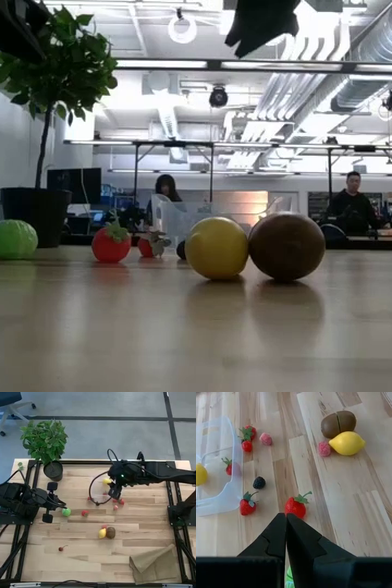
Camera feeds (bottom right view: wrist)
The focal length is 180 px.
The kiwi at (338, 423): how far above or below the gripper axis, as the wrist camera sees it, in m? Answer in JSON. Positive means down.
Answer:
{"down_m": -0.063}
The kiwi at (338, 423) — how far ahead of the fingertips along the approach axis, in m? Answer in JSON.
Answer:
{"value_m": 0.255}
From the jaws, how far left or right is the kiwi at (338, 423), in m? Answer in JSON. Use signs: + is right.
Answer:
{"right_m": 0.113}
